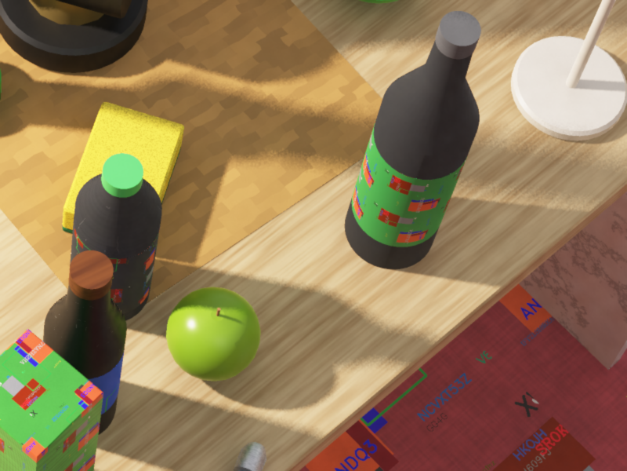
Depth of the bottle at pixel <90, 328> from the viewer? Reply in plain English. The z-distance from the camera to the bottle at pixel <90, 328> is 1.51 m.
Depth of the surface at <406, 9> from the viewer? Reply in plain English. The z-distance from the camera to the surface at <406, 9> is 1.89 m.
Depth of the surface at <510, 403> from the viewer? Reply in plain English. The z-distance from the camera to the surface at <510, 403> is 2.52 m.
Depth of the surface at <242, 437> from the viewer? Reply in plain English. The z-distance from the camera to the surface at <242, 437> is 1.68 m.
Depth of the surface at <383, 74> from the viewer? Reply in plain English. The z-distance from the camera to the surface at <383, 74> is 1.86 m.
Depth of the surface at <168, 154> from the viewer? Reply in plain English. The z-distance from the camera to the surface at <168, 154> is 1.75 m.
